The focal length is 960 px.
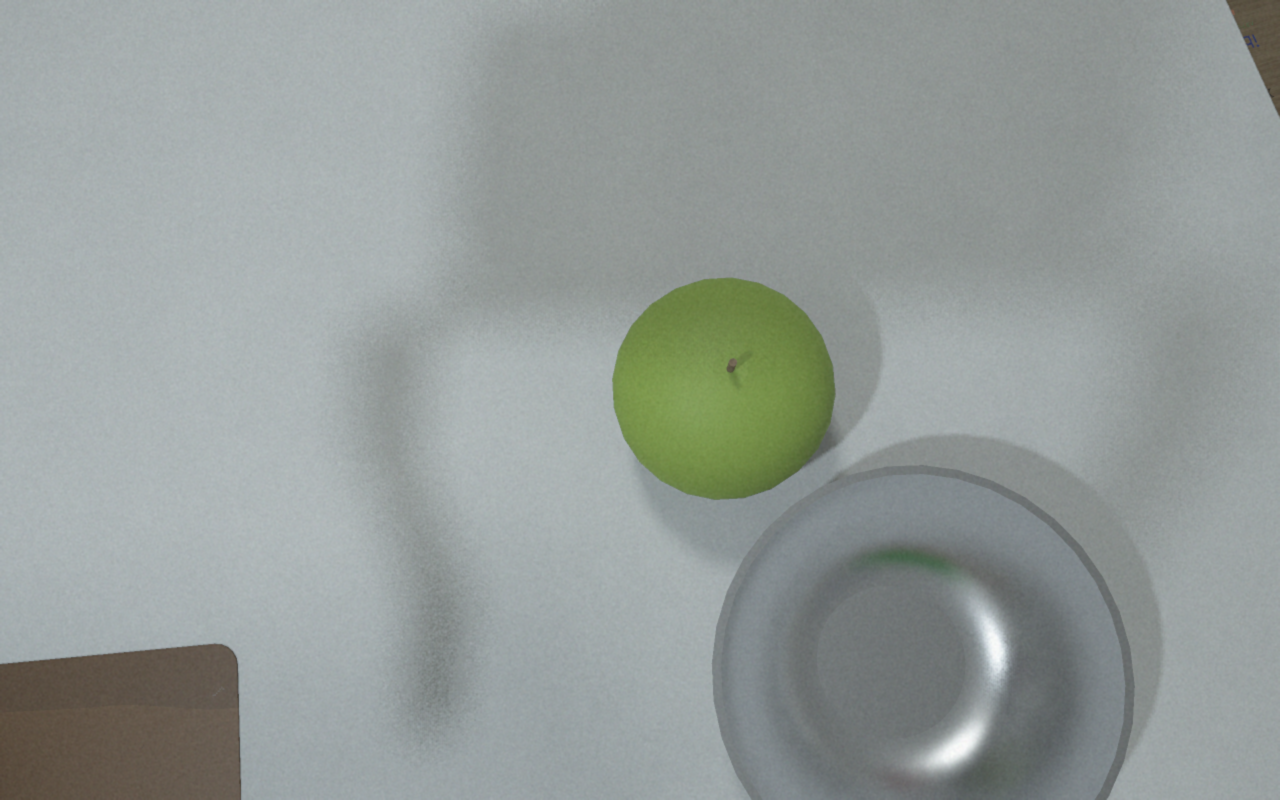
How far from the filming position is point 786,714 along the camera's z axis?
1.116 ft

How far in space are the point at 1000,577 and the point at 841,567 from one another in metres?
0.056

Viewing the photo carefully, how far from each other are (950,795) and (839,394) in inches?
5.79

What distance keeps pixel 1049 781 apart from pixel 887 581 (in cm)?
8.2

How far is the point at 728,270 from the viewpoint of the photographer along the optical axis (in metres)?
0.378

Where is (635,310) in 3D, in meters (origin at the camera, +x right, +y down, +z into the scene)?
(-0.002, -0.035, 0.376)

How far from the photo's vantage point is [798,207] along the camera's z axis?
1.252 ft

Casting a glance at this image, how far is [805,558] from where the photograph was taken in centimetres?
34.3

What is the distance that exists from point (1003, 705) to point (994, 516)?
70mm

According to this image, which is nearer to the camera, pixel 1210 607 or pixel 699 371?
pixel 699 371

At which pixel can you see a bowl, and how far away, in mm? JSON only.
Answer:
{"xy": [921, 649], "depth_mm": 349}

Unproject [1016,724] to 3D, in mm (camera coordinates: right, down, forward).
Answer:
(132, 114, 336)

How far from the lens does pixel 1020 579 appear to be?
13.28 inches

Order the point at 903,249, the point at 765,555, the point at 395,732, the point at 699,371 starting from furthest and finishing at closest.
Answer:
the point at 903,249 > the point at 395,732 > the point at 765,555 > the point at 699,371

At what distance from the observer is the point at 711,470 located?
30.7cm

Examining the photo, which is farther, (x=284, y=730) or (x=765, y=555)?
(x=284, y=730)

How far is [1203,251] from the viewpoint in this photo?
37.6cm

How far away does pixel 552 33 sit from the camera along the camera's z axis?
1.298 feet
